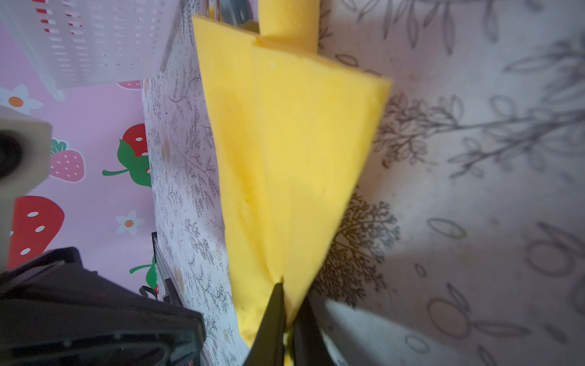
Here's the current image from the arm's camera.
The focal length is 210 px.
**Question:** Tell me if the surface at (374,354) is beyond 11 centimeters from the camera. (yes/no)
**Answer:** No

**Question:** Compared with the surface at (391,274), is the surface at (162,194) farther from the camera? (yes/no)
**Answer:** Yes

**Question:** What's the camera's distance to the surface at (97,148)? Reply in plain English.
**Answer:** The camera is 49.1 centimeters from the surface at (97,148).

**Question:** Need depth of the surface at (371,342) from the camera. Reply in plain English.
**Answer:** Roughly 7.2 centimeters from the viewpoint.

